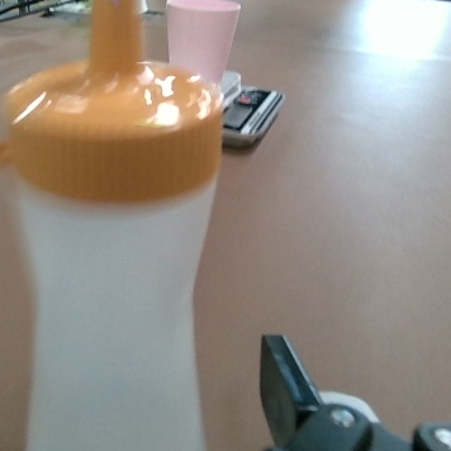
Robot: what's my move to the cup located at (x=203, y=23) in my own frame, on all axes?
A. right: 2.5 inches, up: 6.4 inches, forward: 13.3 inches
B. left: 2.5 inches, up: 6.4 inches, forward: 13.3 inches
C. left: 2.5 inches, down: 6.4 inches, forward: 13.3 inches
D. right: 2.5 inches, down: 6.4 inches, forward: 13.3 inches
A
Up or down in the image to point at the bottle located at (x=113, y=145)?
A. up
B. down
A
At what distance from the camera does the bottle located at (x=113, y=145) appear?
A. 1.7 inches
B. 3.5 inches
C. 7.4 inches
B
